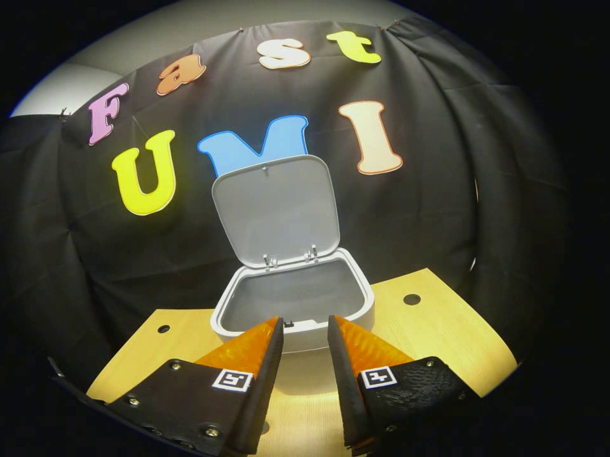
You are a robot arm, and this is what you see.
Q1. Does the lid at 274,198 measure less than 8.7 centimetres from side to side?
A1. no

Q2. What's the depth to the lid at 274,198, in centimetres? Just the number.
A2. 31.8

